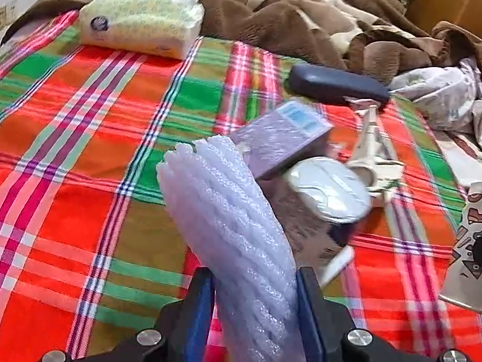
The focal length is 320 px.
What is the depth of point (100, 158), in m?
0.21
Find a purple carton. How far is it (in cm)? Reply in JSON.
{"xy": [280, 136], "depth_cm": 18.6}
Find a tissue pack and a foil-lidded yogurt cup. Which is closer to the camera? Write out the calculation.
Tissue pack: pixel (142, 19), depth ≈ 30.0 cm
Foil-lidded yogurt cup: pixel (327, 192), depth ≈ 16.7 cm
Depths: 16.7 < 30.0
Closer: foil-lidded yogurt cup
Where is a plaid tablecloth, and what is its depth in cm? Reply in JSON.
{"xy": [14, 203], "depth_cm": 16.3}
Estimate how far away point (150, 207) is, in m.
0.20
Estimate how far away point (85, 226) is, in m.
0.17
